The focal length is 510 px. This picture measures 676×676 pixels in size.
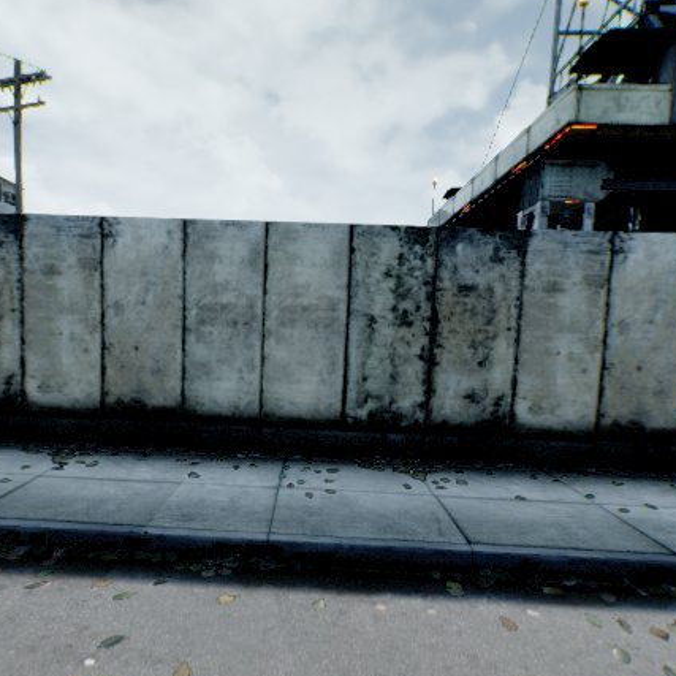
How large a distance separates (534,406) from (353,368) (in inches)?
106

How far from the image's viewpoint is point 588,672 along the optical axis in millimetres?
3308

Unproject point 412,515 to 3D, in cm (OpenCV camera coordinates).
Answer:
(77, 189, 536)

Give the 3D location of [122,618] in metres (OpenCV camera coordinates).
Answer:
(-1.57, 2.03, 3.41)

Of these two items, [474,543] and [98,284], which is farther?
[98,284]

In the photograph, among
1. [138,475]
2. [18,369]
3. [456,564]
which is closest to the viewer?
[456,564]

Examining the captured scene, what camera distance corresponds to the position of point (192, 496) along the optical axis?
546cm

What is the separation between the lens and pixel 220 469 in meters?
6.56

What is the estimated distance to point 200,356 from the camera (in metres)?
7.38

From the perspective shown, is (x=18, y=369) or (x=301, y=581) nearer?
(x=301, y=581)

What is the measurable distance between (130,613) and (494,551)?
3135 mm

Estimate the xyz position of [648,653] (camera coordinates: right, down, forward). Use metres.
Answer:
(2.12, 2.19, 3.58)

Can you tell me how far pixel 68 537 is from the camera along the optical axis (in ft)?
14.4

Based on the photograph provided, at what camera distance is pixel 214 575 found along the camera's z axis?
4.13 meters

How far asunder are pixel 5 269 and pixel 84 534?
4767mm

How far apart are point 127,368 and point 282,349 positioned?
7.71ft

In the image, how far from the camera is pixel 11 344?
7228 millimetres

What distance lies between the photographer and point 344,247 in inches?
293

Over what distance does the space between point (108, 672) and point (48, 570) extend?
5.06 feet

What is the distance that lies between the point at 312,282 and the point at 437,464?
3.20 meters

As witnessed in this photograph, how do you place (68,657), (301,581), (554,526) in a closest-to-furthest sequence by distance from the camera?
1. (68,657)
2. (301,581)
3. (554,526)

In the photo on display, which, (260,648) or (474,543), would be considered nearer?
(260,648)

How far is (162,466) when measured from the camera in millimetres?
6530
